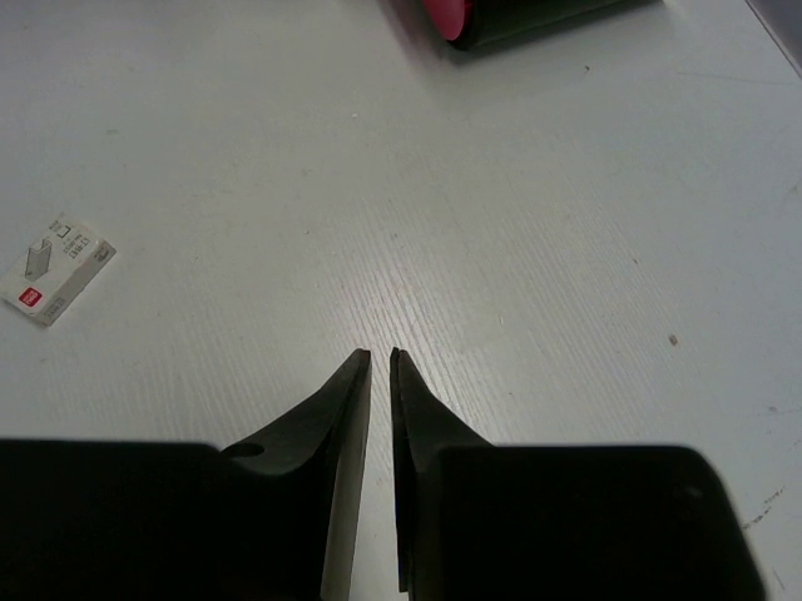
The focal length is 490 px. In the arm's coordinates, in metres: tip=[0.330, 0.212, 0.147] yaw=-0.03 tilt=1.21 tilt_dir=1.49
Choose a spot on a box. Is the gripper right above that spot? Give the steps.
Box: at (68, 256)
Spot straight below the gripper: (359, 411)
Offset right in the image: about -0.161 m
Offset up in the image: about 0.077 m
Image right, in the arm's axes = (cos(yaw), sin(yaw)) = (cos(-0.03), sin(-0.03)) = (1.000, -0.030)
Image up, in the arm's axes = (-sin(yaw), cos(yaw)) = (0.030, 1.000)
Move = offset right * image right + offset up * image up = -0.161 * (1.000, -0.030) + 0.077 * (0.030, 1.000) = (-0.159, 0.082) m
New position = tip + move = (0.330, 0.212) + (-0.159, 0.082) = (0.171, 0.294) m
Length of the move = sqrt((-0.159)^2 + 0.082^2) = 0.179 m
Lined up (within 0.02 m)? 0.179 >= 0.02, so no
